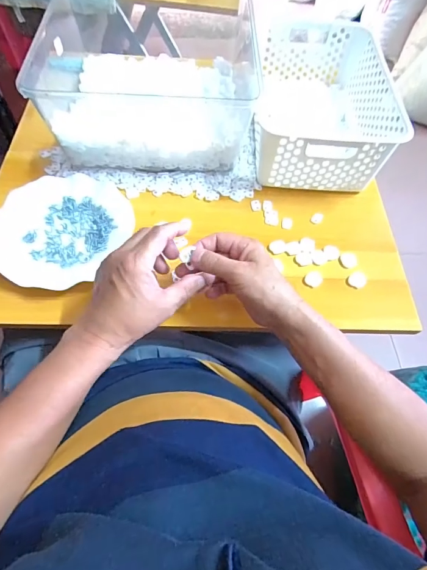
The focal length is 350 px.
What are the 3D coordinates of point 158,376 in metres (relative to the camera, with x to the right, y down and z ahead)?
(-0.064, 0.107, 0.407)

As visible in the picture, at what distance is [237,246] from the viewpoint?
39.3cm

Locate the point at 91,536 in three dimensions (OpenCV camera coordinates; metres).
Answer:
(-0.073, 0.151, 0.209)

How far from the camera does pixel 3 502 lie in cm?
28.6

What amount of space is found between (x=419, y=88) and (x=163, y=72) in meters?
1.218

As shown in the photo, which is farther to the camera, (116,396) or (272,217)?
(272,217)

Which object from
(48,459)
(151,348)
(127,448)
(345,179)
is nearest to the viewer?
(127,448)

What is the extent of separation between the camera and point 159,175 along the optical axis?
0.546m

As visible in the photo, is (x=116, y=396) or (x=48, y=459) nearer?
(x=48, y=459)

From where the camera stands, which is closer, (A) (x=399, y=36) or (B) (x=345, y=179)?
(B) (x=345, y=179)

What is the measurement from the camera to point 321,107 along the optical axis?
2.072 feet

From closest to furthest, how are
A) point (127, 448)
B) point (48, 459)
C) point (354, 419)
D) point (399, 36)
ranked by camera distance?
1. point (127, 448)
2. point (48, 459)
3. point (354, 419)
4. point (399, 36)

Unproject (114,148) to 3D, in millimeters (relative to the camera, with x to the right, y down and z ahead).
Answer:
(-142, -196, 502)

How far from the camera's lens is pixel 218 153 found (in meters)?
0.509

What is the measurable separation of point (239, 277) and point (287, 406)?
0.209 meters

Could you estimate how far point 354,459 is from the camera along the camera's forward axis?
0.377 m

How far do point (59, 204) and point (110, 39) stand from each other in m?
0.855

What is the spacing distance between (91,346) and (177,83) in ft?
1.648

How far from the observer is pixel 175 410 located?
0.311 metres

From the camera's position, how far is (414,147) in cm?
169.9

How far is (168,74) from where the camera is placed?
2.046 feet

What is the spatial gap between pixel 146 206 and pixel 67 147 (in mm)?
138

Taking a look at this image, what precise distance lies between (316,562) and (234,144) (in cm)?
47.4
